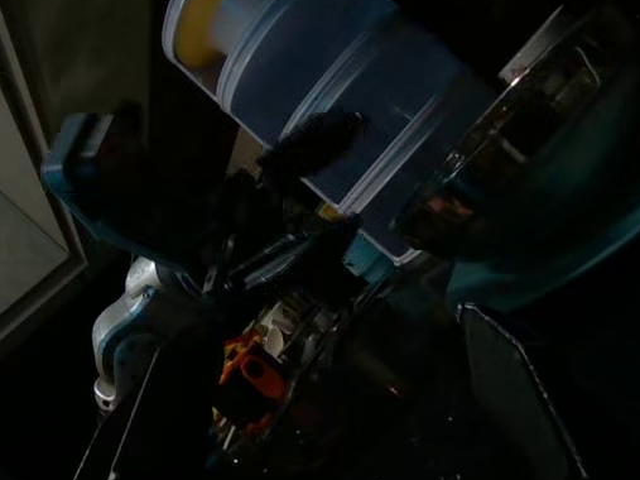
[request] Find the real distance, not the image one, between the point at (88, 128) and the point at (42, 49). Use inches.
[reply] 24.4
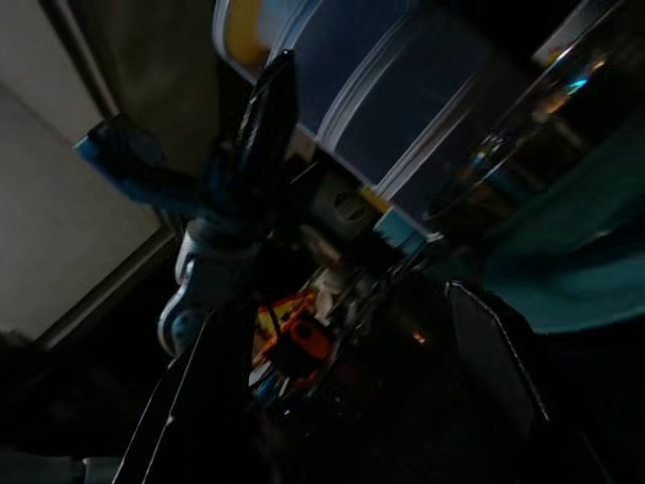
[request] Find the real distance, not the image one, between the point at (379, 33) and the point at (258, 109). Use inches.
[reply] 12.3
